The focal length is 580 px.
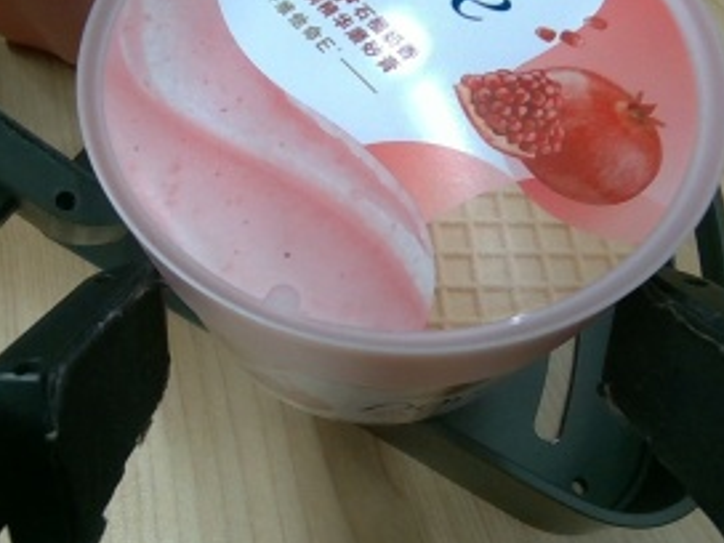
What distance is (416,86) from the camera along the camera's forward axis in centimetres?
7.4

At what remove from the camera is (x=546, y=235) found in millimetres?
67

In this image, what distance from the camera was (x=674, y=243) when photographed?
0.07m

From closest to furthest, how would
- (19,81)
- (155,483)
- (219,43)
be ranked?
(219,43) → (155,483) → (19,81)

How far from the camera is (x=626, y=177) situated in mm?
70

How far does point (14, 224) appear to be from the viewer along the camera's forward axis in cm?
20.4

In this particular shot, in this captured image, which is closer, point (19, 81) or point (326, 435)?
point (326, 435)

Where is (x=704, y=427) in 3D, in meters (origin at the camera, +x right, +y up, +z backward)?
(0.043, -0.020, -0.075)

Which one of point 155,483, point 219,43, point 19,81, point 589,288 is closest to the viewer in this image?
point 589,288

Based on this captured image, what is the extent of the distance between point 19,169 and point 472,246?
0.235 feet

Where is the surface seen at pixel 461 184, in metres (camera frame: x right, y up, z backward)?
(0.012, 0.010, -0.069)

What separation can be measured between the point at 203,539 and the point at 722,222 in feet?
0.56

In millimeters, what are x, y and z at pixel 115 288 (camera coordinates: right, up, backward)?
(-35, -2, -79)

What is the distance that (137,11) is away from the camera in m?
0.09

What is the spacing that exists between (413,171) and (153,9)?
5.2 centimetres

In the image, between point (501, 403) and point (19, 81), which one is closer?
point (501, 403)

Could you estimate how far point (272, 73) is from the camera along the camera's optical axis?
0.07 metres

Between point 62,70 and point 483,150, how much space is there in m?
0.23

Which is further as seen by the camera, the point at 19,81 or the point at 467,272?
the point at 19,81

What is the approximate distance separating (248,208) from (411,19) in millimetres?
35

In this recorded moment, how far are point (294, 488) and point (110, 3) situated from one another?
5.25 inches

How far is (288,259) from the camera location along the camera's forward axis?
0.07 m

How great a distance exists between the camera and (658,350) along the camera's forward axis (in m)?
0.08
